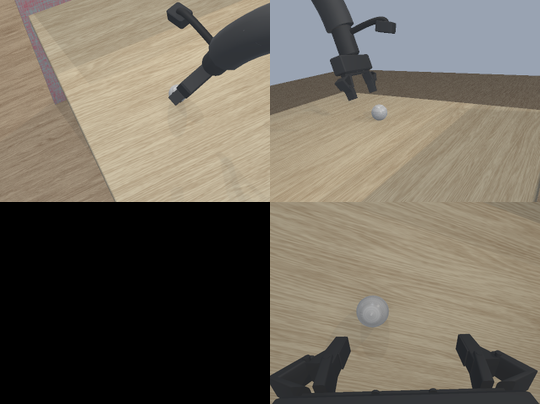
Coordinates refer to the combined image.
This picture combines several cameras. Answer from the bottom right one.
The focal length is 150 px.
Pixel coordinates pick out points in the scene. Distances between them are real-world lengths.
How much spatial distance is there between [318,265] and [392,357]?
162 mm

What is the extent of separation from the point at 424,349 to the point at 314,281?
17.9cm

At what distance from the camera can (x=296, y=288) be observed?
0.195m

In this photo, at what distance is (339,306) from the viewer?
20.4cm

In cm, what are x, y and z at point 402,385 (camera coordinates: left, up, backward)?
(0.4, -12.6, -23.1)

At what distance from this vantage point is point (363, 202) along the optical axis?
18.8 cm

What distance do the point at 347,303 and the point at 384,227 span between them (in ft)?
0.368

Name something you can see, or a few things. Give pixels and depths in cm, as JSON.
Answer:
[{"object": "ball", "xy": [372, 311], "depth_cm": 17.0}]

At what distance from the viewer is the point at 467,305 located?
22.4 centimetres

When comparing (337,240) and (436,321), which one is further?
(436,321)

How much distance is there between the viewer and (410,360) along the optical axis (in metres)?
0.227

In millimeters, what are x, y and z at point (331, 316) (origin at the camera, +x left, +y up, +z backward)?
(99, -18, -205)

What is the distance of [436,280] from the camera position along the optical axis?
0.213 m

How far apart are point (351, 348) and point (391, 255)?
0.461 ft

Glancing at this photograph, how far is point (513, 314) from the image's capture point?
23.4 centimetres

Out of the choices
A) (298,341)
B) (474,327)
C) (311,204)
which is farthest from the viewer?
(474,327)

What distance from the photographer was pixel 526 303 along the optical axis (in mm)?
234
